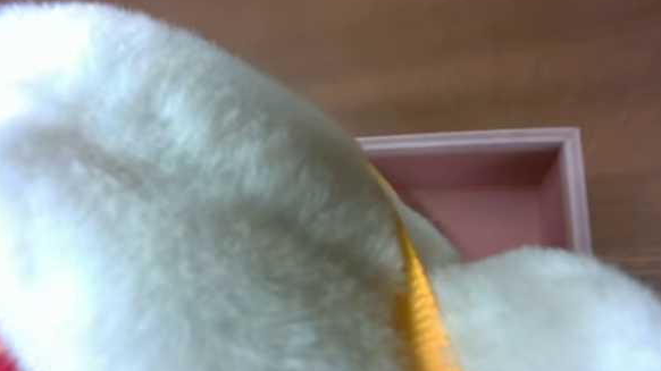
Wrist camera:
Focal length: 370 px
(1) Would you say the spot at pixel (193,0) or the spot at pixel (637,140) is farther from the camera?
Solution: the spot at pixel (193,0)
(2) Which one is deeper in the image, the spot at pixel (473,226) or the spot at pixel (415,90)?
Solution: the spot at pixel (415,90)
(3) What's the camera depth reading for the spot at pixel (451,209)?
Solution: about 23.7cm
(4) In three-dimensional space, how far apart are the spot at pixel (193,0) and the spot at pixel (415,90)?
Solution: about 26.3cm
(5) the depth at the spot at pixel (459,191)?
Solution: about 23.6cm
